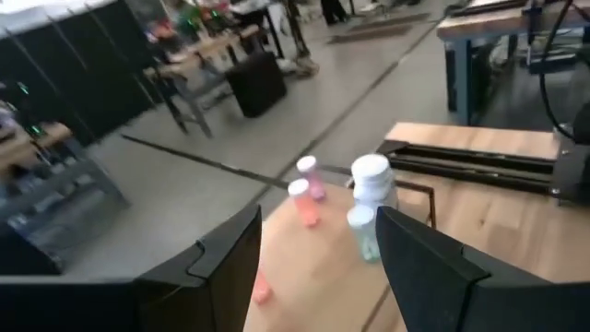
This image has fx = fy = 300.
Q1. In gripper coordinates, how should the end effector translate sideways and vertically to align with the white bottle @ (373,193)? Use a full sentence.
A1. In the gripper's own frame, pointing the fingers straight at the white bottle @ (373,193) calls for a shift of 6.9 cm to the right and 7.4 cm down.

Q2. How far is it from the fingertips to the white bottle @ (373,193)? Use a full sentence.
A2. The white bottle @ (373,193) lies roughly 21.0 cm from the fingertips.

